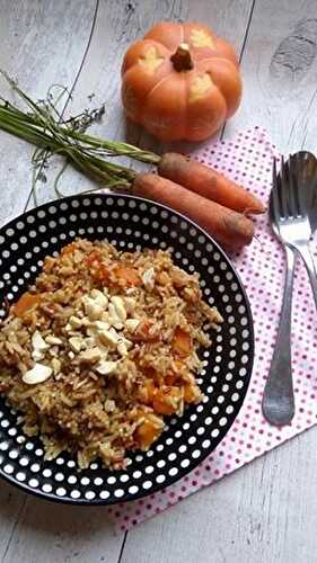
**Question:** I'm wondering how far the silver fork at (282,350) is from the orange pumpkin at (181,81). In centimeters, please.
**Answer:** about 22.0 centimeters

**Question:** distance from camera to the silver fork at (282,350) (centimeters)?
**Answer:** about 94.6 centimeters

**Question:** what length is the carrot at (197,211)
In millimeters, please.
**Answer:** about 98 millimeters

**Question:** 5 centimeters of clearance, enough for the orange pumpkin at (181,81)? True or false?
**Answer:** false

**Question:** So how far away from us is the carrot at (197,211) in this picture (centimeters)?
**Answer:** about 98.4 centimeters

